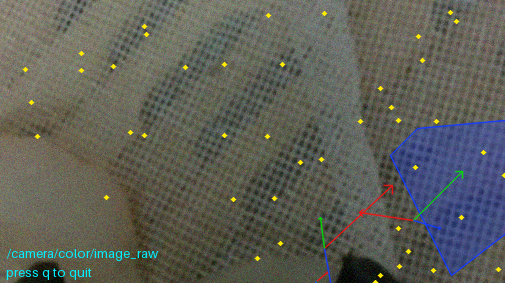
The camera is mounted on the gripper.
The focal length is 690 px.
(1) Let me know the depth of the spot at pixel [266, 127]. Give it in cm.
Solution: 13.0 cm
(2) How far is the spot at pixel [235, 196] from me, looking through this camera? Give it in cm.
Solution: 12.8 cm
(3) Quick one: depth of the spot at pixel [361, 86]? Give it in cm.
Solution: 12.9 cm
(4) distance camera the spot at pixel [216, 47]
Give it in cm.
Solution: 13.3 cm
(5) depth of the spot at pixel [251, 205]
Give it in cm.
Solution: 12.7 cm
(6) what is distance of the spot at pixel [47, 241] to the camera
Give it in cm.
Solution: 12.6 cm
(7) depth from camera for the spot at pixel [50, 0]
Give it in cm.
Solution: 13.9 cm
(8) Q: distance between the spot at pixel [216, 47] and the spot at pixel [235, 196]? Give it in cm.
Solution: 2.9 cm
